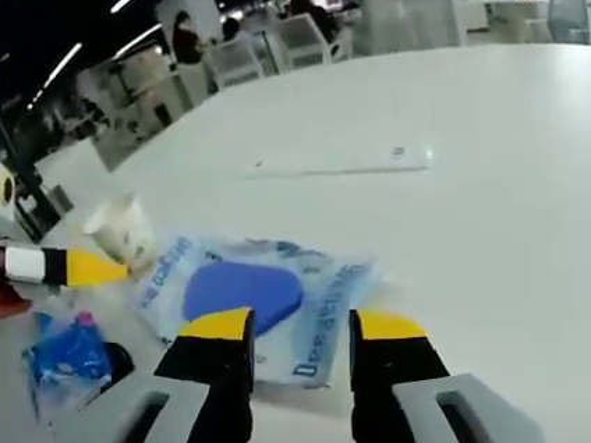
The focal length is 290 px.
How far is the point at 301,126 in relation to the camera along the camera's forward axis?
48.3 centimetres

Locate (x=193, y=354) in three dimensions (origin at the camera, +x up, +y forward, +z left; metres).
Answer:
(-0.038, 0.074, 0.028)

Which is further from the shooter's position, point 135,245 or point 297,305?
point 135,245

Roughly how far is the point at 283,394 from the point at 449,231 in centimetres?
17.6

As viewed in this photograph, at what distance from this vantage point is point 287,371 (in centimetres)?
15.1

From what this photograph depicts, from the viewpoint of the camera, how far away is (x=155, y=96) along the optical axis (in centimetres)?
399.5

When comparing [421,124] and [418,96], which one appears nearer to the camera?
[421,124]

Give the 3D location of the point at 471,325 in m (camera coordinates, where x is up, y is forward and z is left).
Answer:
(-0.071, 0.158, -0.112)

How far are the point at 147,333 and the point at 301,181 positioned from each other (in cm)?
24.1

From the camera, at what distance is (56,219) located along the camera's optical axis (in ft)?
1.972

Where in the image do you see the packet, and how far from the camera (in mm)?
(318,335), 162 mm

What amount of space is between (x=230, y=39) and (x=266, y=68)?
49.0 centimetres

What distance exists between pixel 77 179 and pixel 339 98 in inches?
74.27

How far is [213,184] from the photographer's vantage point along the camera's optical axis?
0.419m

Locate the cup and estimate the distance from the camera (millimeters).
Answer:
[121,229], 255 millimeters

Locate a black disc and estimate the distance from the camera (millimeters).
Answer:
[121,362], 205 millimeters

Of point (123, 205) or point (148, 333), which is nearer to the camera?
point (148, 333)

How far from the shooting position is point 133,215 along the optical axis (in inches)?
10.32

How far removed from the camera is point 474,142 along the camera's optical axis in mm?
293

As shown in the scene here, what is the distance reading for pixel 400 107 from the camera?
42.2 cm
